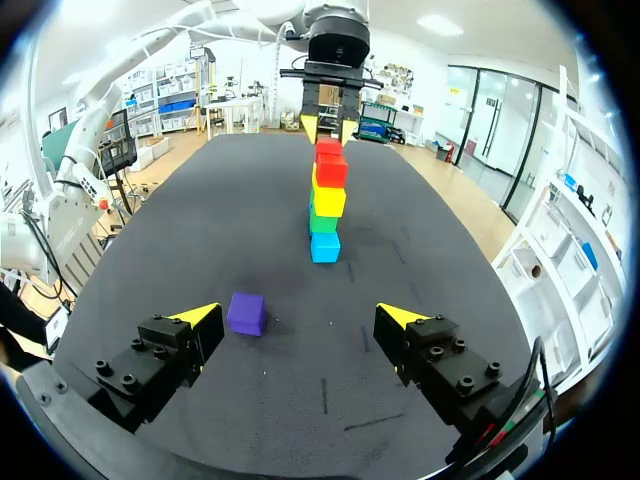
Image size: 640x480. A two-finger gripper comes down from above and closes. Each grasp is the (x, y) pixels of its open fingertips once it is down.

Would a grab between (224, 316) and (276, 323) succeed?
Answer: Yes

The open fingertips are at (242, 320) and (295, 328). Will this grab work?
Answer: No

